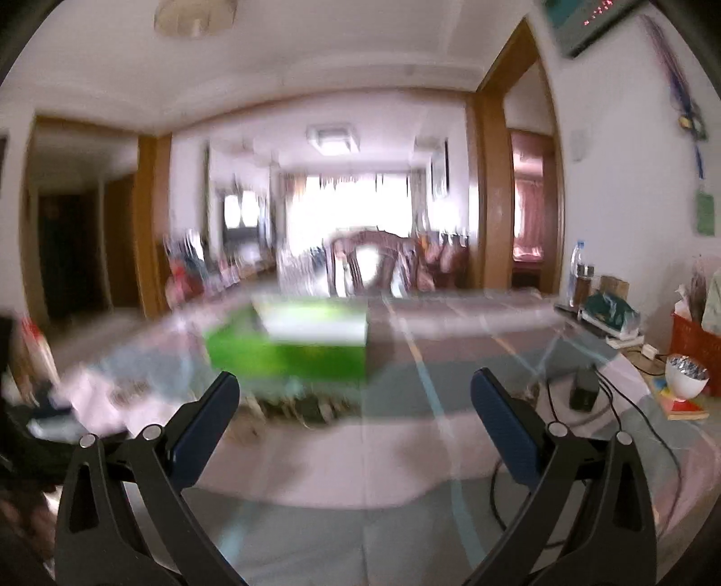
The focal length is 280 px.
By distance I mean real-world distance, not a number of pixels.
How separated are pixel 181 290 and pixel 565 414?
3450 millimetres

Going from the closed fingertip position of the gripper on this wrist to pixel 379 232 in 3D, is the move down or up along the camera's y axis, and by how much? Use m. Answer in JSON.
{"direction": "up", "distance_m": 0.318}

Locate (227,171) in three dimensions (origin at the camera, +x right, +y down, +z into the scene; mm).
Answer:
(-2190, -2068, 4041)

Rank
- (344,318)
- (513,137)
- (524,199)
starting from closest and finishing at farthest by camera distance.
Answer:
(344,318) < (513,137) < (524,199)

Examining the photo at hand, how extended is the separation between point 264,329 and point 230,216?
4363mm

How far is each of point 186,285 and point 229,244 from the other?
5.486ft

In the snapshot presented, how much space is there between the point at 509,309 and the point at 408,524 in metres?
0.723

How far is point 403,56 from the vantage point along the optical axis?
5.387ft

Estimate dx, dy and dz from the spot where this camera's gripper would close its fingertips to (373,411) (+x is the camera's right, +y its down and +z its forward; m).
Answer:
(0.022, 0.123, 0.224)

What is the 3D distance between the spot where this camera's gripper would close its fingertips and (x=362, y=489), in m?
0.183

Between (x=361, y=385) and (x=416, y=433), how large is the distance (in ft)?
0.442

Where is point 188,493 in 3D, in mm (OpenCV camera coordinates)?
(-172, 204, 188)

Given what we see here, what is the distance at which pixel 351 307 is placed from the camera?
0.597 m

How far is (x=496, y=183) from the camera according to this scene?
2.071m

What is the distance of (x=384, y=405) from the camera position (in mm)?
366

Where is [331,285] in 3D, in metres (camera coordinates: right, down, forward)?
(-0.119, -0.040, 1.313)

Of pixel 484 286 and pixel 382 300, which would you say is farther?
pixel 484 286

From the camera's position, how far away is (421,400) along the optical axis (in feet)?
1.220

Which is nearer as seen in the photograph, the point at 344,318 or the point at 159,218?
the point at 344,318

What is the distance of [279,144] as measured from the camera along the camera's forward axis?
415.6cm

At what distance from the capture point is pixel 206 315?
748mm

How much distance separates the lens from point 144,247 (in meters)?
2.594

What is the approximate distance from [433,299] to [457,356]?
0.407 metres

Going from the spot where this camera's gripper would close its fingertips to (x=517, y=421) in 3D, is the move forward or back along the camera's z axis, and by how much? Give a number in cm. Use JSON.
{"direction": "back", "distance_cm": 6.2}

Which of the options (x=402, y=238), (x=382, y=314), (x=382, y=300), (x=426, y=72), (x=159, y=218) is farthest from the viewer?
(x=159, y=218)

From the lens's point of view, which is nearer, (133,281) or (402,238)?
(402,238)

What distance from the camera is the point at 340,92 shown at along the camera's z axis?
7.316 ft
